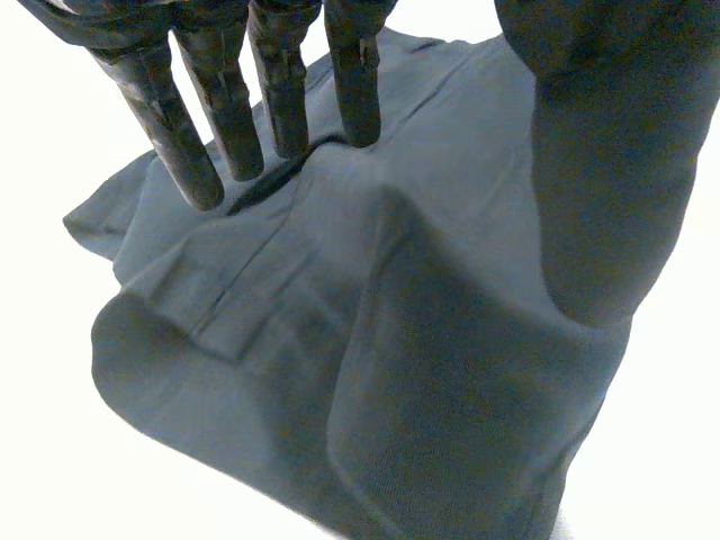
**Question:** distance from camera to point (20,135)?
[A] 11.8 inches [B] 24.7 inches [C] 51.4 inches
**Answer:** B

